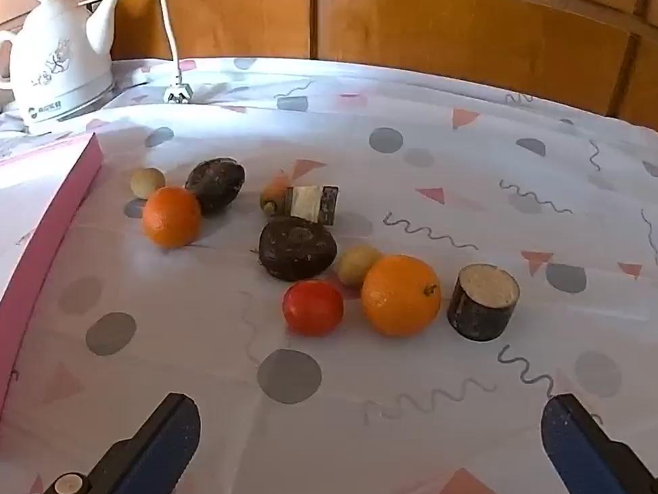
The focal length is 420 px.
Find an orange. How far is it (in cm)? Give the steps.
Position in the image: (399, 293)
Opposite edges: (360, 296), (441, 296)
Size in the image = 441 − 360 = 81 px
Actual size ≈ 3.9 cm
Depth = focal length × actual size / size in the image = 420 × 3.9 / 81 = 20.2 cm
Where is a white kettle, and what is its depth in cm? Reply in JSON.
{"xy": [61, 61], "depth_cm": 35.6}
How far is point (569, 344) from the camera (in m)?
0.215
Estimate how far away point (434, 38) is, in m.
0.429
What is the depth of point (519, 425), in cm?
17.6
